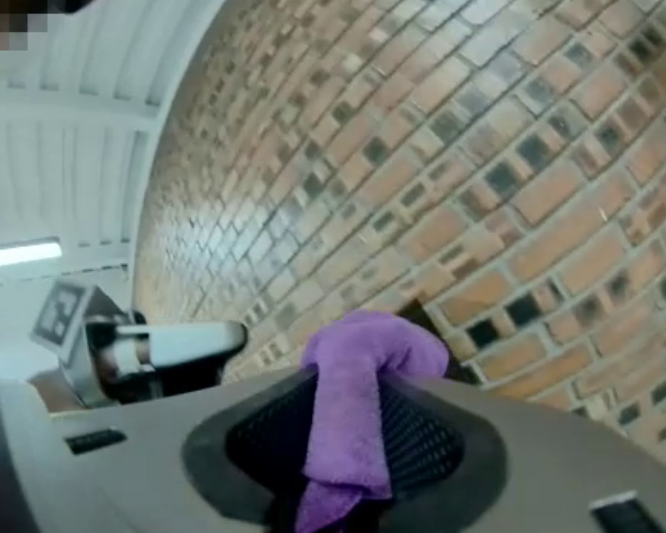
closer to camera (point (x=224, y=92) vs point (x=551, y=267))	point (x=551, y=267)
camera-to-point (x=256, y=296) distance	660 mm
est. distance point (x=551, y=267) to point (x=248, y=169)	713 mm
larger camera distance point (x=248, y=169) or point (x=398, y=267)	point (x=248, y=169)
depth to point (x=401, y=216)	380 mm
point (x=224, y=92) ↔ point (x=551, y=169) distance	933 mm
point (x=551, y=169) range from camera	234 mm
